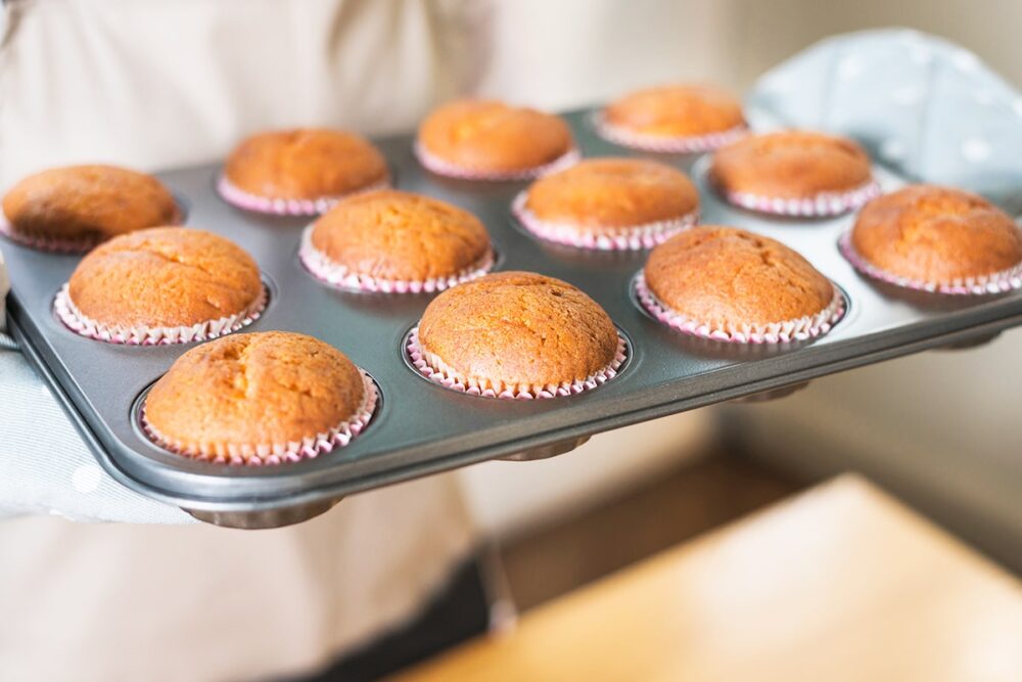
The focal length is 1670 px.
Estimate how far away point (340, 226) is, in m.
0.61
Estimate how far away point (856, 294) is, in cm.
60.3
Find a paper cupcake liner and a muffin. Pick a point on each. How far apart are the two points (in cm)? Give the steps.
Paper cupcake liner: at (274, 448), depth ~ 49.2 cm
Muffin: at (259, 401), depth ~ 50.0 cm
Gap across the image ~ 1.5 cm
Depth gap = 50.0 - 49.2 = 0.8 cm
Total distance = sqrt(gap across the image**2 + depth gap**2) = sqrt(1.5**2 + 0.8**2) = 1.7 cm
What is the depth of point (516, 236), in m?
0.65
